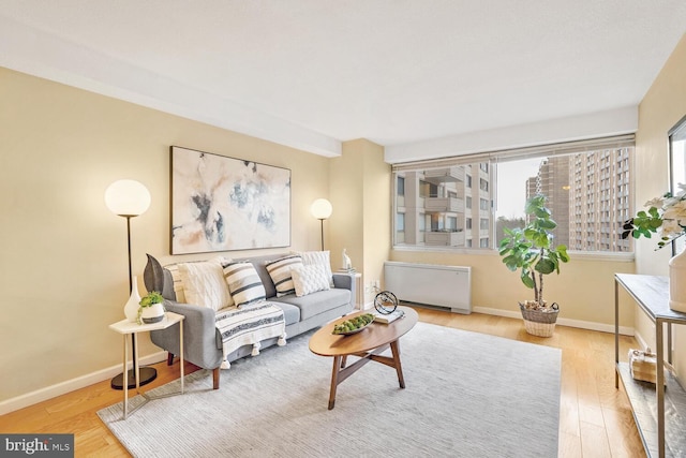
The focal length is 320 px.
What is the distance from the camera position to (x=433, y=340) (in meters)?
3.40

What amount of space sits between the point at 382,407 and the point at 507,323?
258 cm

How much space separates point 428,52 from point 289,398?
270 cm

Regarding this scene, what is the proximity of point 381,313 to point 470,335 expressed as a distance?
144cm

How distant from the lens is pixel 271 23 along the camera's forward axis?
202 centimetres

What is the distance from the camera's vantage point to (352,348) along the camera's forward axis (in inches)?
82.0

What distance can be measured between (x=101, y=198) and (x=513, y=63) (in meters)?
3.46

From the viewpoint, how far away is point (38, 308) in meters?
2.29

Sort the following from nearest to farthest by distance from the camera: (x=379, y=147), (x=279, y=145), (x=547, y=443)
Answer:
(x=547, y=443) < (x=279, y=145) < (x=379, y=147)

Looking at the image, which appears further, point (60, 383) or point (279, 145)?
point (279, 145)

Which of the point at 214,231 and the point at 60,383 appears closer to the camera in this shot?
the point at 60,383

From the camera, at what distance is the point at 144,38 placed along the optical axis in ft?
7.11

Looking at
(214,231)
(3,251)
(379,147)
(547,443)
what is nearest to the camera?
(547,443)

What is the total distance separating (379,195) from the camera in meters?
5.02

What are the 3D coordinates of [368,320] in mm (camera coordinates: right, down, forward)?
(198, 716, 2518)

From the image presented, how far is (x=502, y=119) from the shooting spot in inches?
149

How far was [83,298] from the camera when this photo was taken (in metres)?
2.50

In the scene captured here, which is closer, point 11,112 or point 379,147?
point 11,112

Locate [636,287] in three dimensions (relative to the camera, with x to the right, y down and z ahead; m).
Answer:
(1.79, 0.36, 1.95)

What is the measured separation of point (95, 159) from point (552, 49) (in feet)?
11.7

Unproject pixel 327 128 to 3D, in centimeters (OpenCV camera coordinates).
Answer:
(-20, -130, 413)

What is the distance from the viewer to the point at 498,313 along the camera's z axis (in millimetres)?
4336

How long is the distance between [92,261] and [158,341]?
838mm
